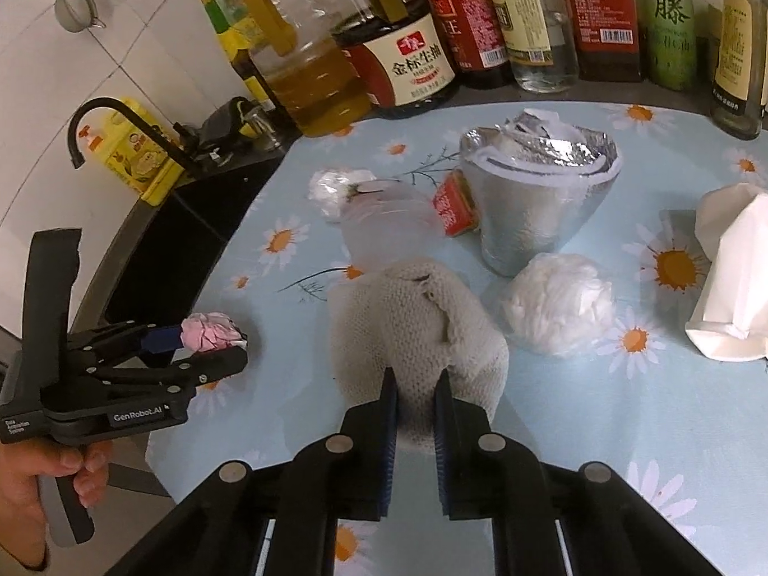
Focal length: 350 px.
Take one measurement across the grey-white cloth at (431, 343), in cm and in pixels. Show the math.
Actual size ≈ 6.5 cm
Opposite edges: (341, 390), (487, 315)
Apparent size = √((487 - 341)² + (390 - 315)²) = 164 px
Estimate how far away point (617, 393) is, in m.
0.139
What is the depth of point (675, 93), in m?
0.209
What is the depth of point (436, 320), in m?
0.120
